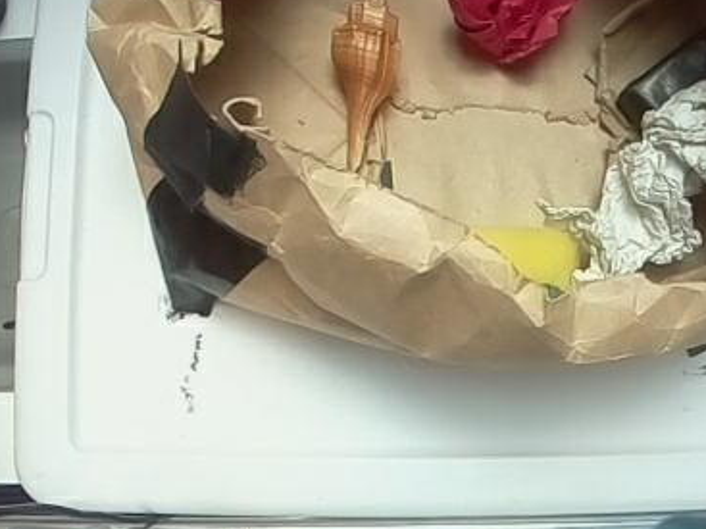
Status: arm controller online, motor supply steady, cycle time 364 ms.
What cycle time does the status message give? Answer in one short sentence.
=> The cycle time is 364 ms.
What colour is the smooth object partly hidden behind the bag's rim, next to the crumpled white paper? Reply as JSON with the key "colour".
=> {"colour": "yellow"}
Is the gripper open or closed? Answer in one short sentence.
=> The gripper's fingers can't be clearly seen in this photo, so I can't tell.
Please verify whether the lens is less than 20 cm from the shell at column 366, row 64. Yes or no?
=> No.
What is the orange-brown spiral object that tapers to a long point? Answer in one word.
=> Shell
If you measured straight from the shell at column 366, row 64 to the spot at column 583, row 229 with a ruler, what would you get?
=> 12.1 cm.
Are the camera and the spot at column 4, row 335 more than 70 cm apart? Yes or no?
=> No.
